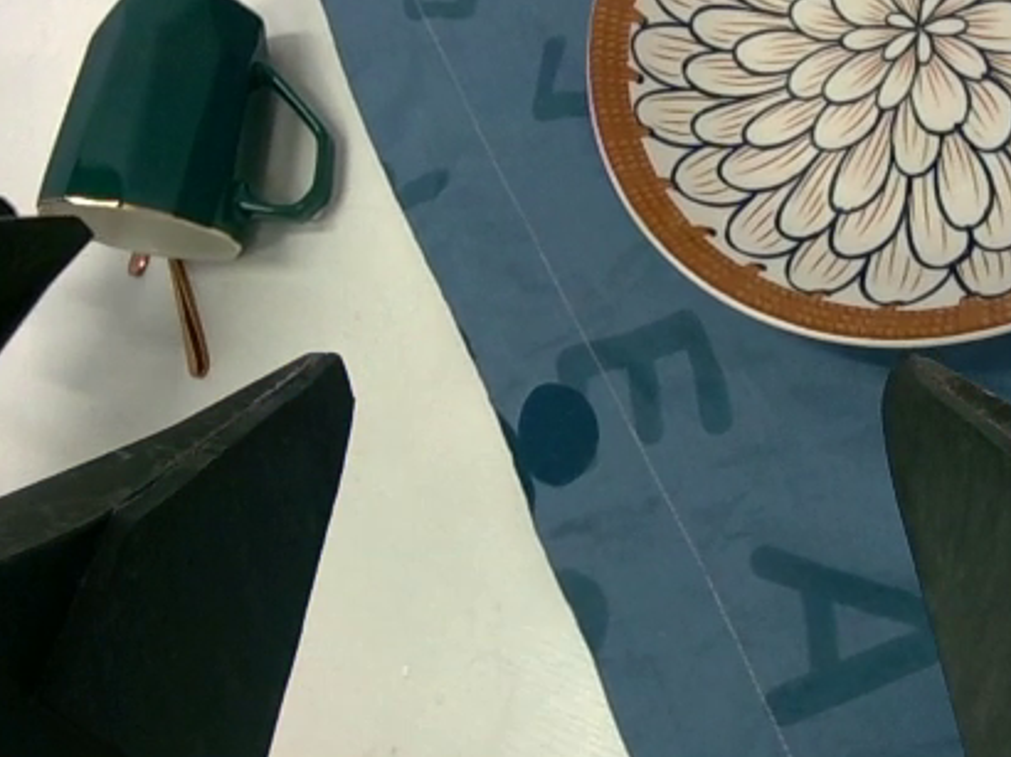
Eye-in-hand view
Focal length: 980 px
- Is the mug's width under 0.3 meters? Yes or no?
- Yes.
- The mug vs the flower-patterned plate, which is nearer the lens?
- Looking at the mug and the flower-patterned plate, what sits nearer the lens is the flower-patterned plate.
